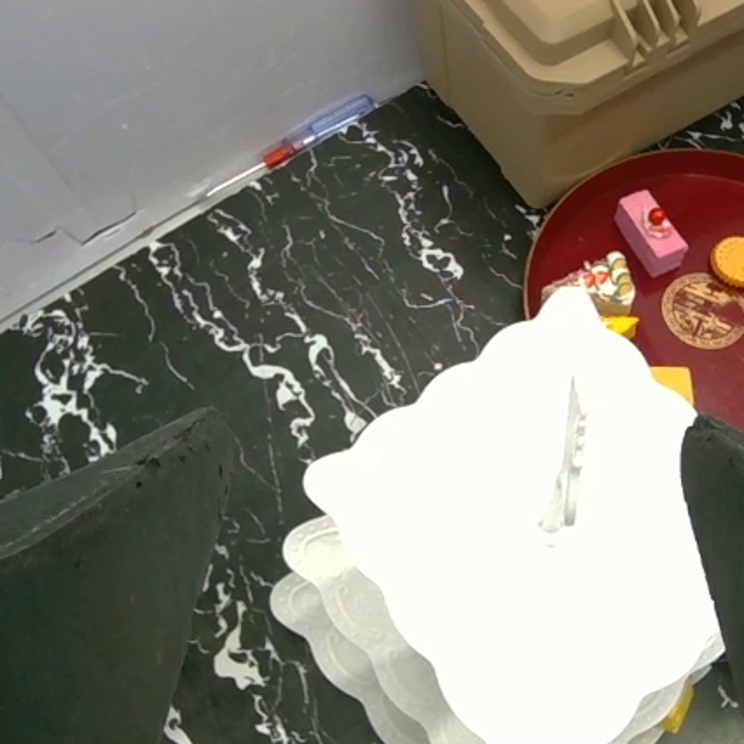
**To center the gripper on the stand at column 507, row 552, go left or right? Reply in plain English.**
Aligning the TCP with the stand at column 507, row 552 requires a shift to the right.

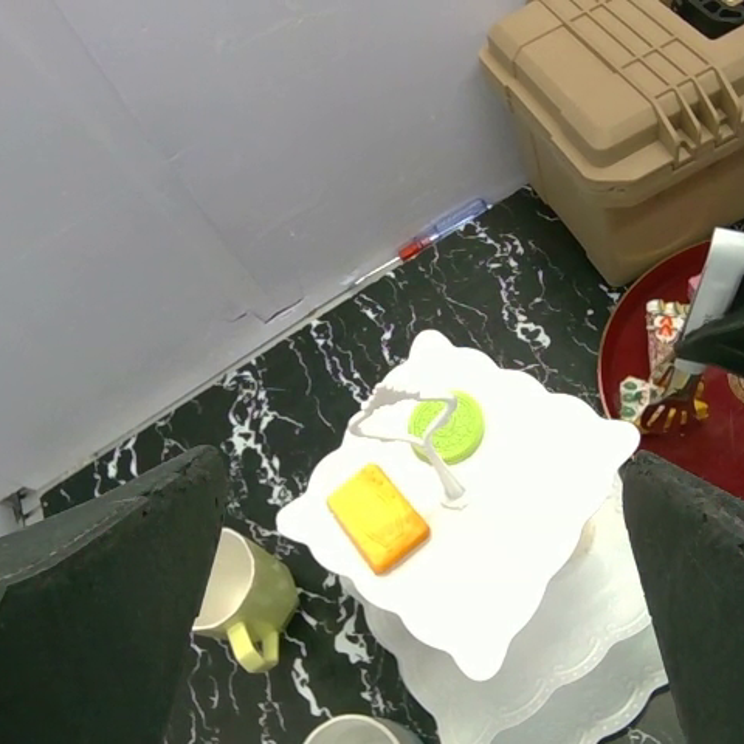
**To center the gripper on the white cake stand at column 516, row 527, go left or right? Reply in plain English.**
Aligning the TCP with the white cake stand at column 516, row 527 requires a shift to the right.

